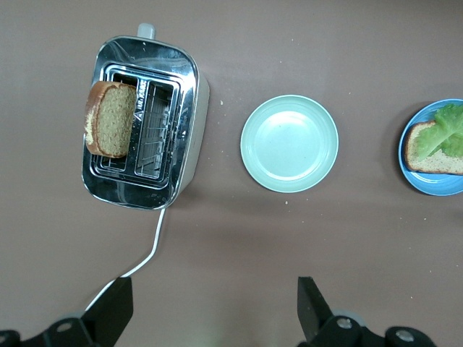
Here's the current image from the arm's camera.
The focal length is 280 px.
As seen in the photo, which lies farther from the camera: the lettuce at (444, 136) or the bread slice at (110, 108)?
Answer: lettuce
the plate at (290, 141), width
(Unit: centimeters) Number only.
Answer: 19.9
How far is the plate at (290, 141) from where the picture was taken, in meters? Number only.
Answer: 0.585
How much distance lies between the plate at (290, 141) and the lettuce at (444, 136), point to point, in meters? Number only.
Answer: 0.307
